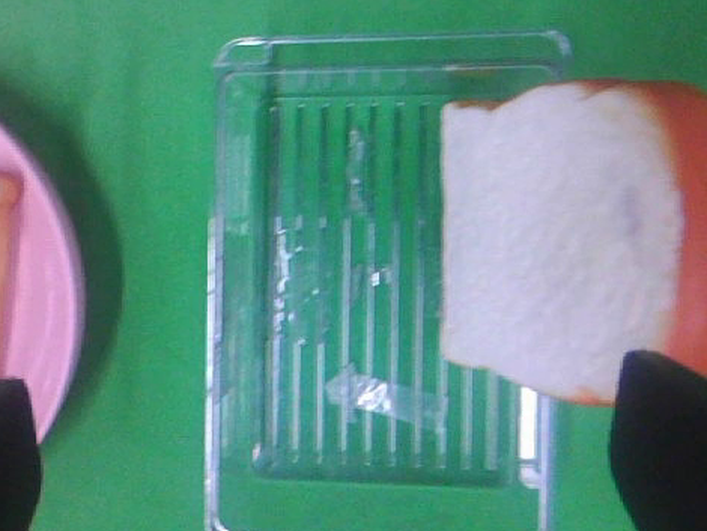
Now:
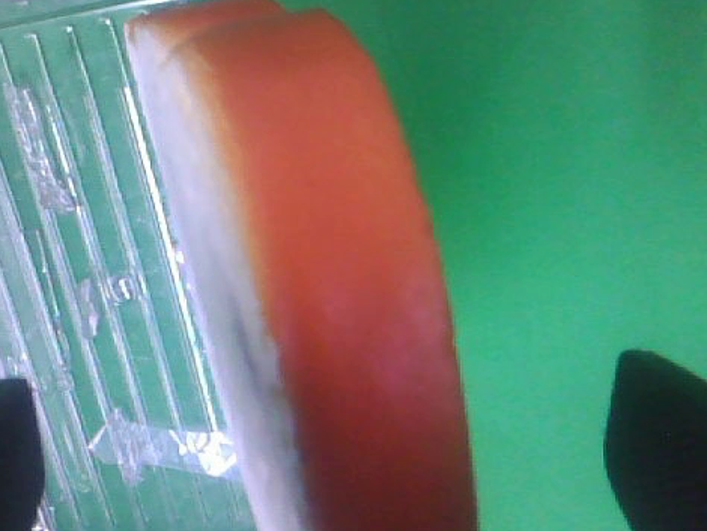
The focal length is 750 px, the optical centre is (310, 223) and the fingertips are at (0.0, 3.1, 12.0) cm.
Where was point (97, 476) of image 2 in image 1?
[322, 413]
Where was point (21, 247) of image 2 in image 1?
[322, 236]
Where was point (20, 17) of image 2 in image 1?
[371, 91]
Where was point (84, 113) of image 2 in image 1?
[391, 157]
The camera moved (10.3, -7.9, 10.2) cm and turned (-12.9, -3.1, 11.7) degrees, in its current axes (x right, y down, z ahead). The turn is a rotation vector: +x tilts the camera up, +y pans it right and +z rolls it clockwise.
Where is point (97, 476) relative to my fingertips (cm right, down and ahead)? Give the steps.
Same point in image 1: (322, 413)
Lens distortion: small
Corrected for the turn = (322, 413) rotated by (12.9, 3.1, -11.7) degrees = (382, 231)
Disparity in x = 382 - 97 = 285 px
Pixels from centre = 382 - 310 = 72 px
Depth = (focal length · move right - pixels from centre · move ahead) / disparity = (750 · 10.3 - 72 · 10.2) / 285 = (7725 - 734.4) / 285 = 6990.6 / 285 = 24.5 cm
Right of the camera = (x - centre x) · depth / focal length = (97 - 310) · 24.5 / 750 = -7.0 cm
Down from the camera = (y - centre y) · depth / focal length = (476 - 223) · 24.5 / 750 = 8.3 cm
From the fingertips = (right, down, depth) - fingertips = (-7.0, 8.3, 24.5) - (0.0, 3.1, 12.0) = (-7.0, 5.2, 12.5) cm
Would closing now pinch that exact spot? no
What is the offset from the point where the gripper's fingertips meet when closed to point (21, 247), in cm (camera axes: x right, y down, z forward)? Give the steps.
Same point in image 1: (322, 236)
Lens distortion: small
Corrected for the turn = (322, 236) rotated by (12.9, 3.1, -11.7) degrees = (348, 59)
Disparity in x = 348 - 21 = 327 px
Pixels from centre = 348 - 310 = 38 px
Depth = (focal length · move right - pixels from centre · move ahead) / disparity = (750 · 10.3 - 38 · 10.2) / 327 = (7725 - 387.6) / 327 = 7337.4 / 327 = 22.4 cm
Right of the camera = (x - centre x) · depth / focal length = (21 - 310) · 22.4 / 750 = -8.6 cm
Down from the camera = (y - centre y) · depth / focal length = (247 - 223) · 22.4 / 750 = 0.7 cm
From the fingertips = (right, down, depth) - fingertips = (-8.6, 0.7, 22.4) - (0.0, 3.1, 12.0) = (-8.6, -2.4, 10.4) cm
Would closing now pinch that exact spot? no
